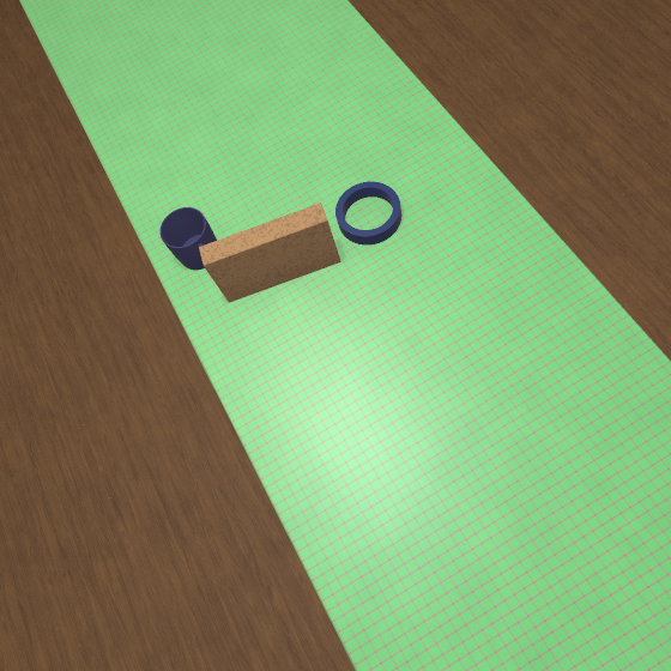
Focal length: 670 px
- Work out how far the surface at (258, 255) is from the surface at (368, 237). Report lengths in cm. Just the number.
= 17.0
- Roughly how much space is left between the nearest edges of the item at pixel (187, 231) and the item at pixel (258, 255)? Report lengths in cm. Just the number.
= 0.6
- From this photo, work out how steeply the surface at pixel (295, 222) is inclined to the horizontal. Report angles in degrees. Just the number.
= 0
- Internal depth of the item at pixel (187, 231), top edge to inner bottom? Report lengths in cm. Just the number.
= 6.8
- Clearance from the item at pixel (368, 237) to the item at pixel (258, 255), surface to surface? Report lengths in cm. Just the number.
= 2.0
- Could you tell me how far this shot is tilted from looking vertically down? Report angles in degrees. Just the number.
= 26
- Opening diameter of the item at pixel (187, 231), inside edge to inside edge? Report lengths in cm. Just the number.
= 6.7
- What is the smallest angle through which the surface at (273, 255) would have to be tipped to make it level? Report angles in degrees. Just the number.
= 90
